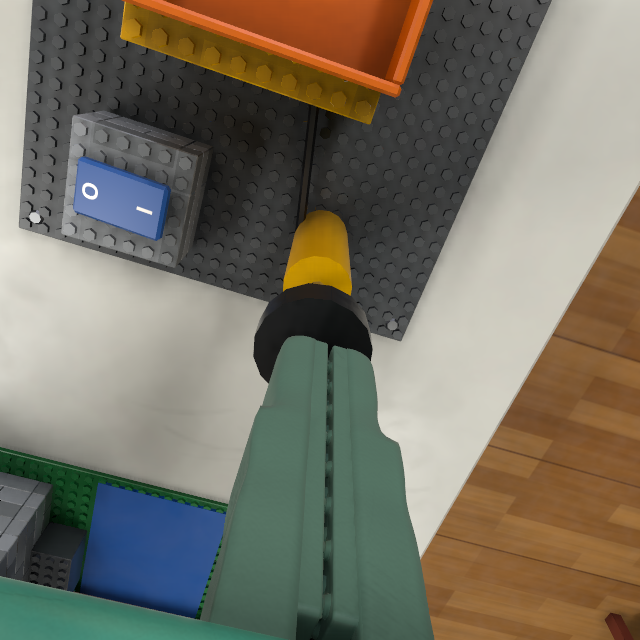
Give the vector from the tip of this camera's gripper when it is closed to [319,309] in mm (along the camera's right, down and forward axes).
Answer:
(0, -10, -16)

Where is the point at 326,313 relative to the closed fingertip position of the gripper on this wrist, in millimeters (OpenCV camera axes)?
(2, -9, -15)

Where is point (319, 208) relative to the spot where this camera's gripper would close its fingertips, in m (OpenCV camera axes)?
(0.000, -0.057, 0.084)

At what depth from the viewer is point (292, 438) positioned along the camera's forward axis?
8.7 centimetres

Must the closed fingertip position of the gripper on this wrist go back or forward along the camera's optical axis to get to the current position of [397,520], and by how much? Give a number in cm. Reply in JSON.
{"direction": "back", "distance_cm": 6.8}

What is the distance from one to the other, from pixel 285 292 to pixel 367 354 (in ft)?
0.090

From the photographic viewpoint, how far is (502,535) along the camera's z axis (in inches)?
56.00

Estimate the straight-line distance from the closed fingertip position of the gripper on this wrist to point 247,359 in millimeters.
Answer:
131

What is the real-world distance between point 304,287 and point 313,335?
0.013 metres

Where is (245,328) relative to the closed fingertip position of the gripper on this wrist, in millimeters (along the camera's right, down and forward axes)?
(-38, -3, 116)

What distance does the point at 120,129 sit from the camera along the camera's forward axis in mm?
193

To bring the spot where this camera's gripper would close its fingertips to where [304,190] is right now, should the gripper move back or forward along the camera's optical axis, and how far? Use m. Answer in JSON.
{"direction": "forward", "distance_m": 0.072}

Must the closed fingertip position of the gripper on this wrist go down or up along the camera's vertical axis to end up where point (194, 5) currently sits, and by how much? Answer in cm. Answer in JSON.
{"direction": "up", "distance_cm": 9.5}

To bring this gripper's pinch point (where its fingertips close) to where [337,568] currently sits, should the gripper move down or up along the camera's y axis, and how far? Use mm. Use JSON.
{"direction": "down", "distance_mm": 26}

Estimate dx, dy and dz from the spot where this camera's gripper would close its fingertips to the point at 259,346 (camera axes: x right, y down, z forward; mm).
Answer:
(-16, 0, -10)

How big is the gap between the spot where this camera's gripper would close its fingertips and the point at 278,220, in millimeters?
105

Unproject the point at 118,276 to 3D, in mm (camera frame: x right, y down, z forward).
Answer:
(-99, -21, 252)

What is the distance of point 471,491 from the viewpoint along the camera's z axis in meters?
1.355

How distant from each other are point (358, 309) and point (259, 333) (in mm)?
27

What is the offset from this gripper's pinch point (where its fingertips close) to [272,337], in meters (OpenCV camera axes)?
(-0.012, -0.002, -0.012)
